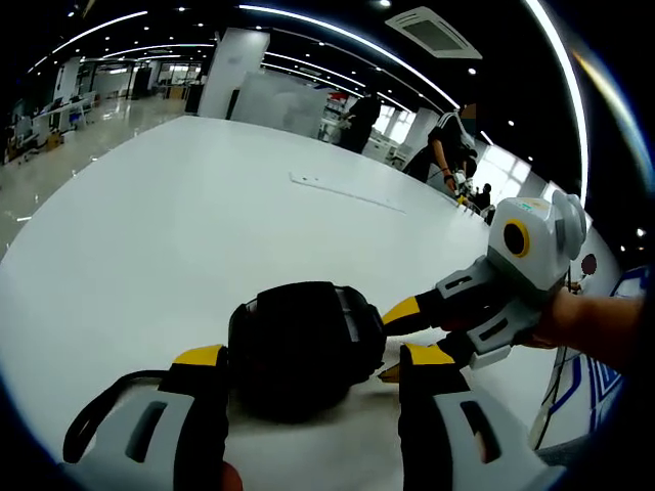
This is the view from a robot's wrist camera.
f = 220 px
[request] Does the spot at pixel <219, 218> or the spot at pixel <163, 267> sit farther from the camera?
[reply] the spot at pixel <219, 218>
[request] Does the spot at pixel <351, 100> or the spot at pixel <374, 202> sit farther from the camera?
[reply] the spot at pixel <351, 100>
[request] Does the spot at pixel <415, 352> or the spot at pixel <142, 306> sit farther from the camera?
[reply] the spot at pixel <142, 306>
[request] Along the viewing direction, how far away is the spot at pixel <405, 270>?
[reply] 313 mm
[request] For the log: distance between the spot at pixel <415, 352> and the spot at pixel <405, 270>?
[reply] 237 mm
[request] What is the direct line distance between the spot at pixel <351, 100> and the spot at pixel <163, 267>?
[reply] 6323 mm
